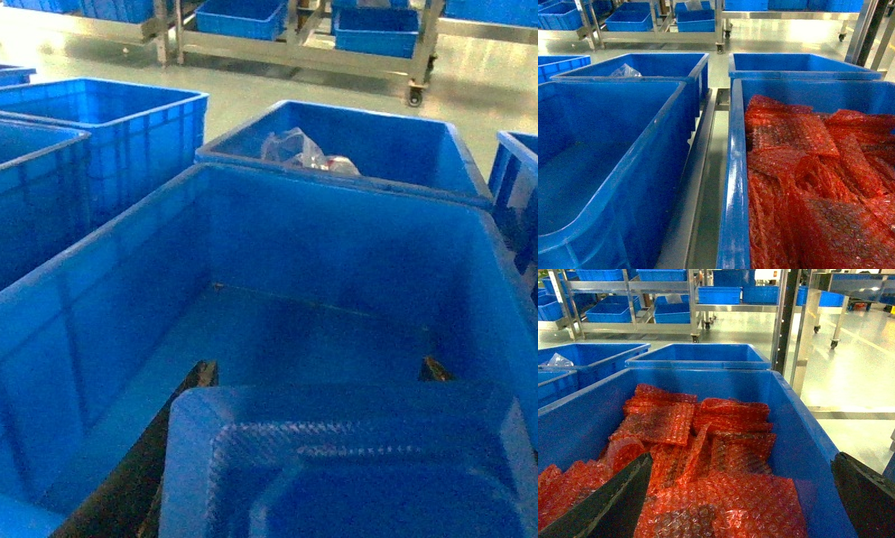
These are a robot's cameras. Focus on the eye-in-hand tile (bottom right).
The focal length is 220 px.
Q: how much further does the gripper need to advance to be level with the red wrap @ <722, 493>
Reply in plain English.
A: In the gripper's forward direction, the gap from the tips to the red wrap @ <722, 493> measures 89 millimetres.
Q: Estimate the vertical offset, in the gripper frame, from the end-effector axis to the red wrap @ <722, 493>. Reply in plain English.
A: For the arm to point straight at the red wrap @ <722, 493>, its up/down shift in the gripper's own frame is 133 millimetres down.
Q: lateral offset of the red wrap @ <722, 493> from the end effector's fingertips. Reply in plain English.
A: Measured sideways from the fingers, the position of the red wrap @ <722, 493> is 7 millimetres to the left.
